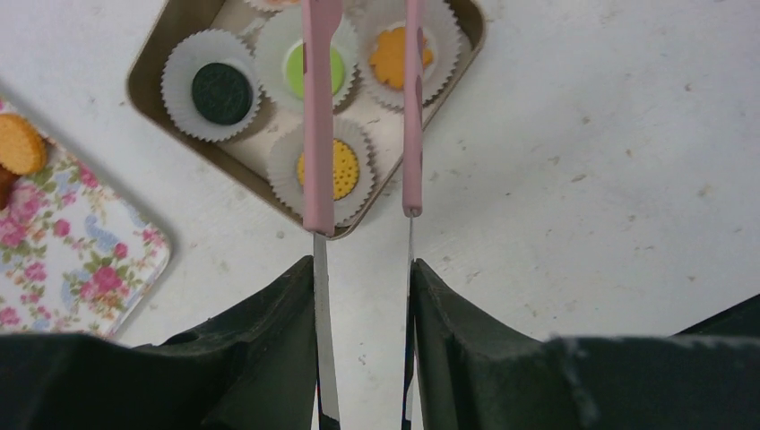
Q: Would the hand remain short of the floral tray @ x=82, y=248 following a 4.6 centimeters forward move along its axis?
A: Yes.
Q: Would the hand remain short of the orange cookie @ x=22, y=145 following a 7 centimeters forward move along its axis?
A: Yes.
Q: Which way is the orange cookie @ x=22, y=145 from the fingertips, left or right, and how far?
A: Left by 0.277 meters.
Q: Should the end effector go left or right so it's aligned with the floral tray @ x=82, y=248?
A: Left.
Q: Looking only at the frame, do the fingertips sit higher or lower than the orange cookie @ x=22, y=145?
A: Lower.
